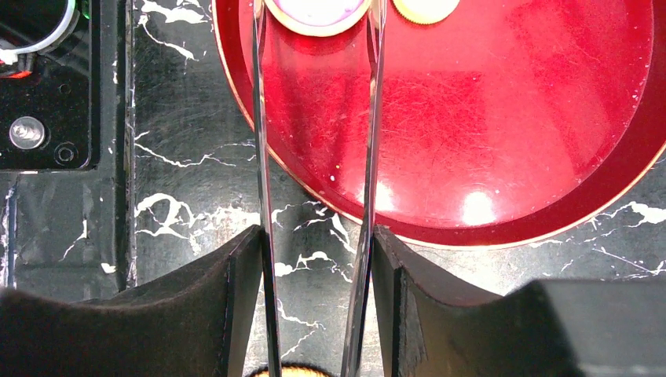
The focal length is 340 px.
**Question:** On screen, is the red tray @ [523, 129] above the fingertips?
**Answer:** yes

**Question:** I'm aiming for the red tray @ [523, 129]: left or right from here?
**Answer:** right

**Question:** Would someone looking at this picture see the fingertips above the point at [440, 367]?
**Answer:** yes

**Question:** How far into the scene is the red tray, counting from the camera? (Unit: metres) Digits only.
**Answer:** 0.224

